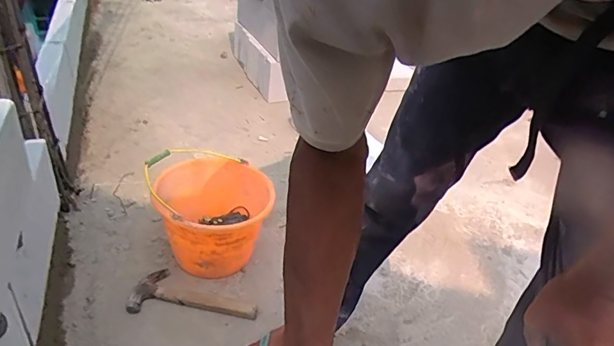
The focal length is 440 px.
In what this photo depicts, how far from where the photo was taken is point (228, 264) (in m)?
1.087

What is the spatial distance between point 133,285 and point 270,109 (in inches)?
36.10

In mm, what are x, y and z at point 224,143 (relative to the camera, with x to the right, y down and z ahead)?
(-285, -103, 1528)

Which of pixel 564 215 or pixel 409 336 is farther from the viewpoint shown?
pixel 409 336

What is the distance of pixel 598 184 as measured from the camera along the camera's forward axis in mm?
494

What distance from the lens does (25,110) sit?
102.0cm

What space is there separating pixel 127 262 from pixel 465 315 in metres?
0.855

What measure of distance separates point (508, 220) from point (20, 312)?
1322 millimetres

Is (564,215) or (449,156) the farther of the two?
(449,156)

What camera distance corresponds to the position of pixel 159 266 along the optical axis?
3.651 ft

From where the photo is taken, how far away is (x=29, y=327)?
0.850m

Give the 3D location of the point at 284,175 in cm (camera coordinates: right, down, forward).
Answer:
(-7.5, 1.0, 149.7)

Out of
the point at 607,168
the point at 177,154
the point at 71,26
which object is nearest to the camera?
the point at 607,168

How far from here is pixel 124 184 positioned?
4.439 ft

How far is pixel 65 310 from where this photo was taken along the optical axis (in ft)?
3.260

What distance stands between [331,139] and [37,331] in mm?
791

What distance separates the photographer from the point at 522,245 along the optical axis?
52.36 inches

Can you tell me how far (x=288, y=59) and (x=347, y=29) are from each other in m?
0.080

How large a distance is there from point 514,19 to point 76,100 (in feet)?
5.089

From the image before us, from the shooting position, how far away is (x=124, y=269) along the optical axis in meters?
1.094

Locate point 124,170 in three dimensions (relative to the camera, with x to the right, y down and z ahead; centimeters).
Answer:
(-58.4, -0.7, 141.8)

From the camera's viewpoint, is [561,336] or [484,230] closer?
[561,336]

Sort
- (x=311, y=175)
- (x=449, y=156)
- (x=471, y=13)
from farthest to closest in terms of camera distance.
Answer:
(x=449, y=156) → (x=311, y=175) → (x=471, y=13)
